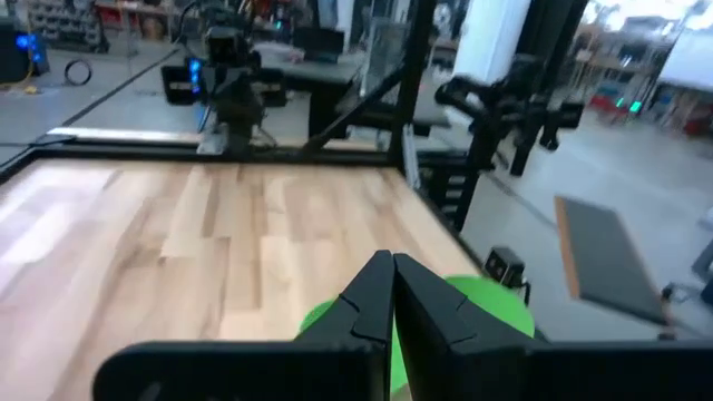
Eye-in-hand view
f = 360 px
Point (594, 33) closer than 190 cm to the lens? no
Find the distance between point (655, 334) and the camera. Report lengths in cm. approx. 168.7 cm
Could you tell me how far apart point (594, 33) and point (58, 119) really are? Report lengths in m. approx. 5.645 m
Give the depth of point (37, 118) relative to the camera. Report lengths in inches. approx. 105.4 in
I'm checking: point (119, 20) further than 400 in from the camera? no
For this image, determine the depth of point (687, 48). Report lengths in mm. approx. 4025 mm
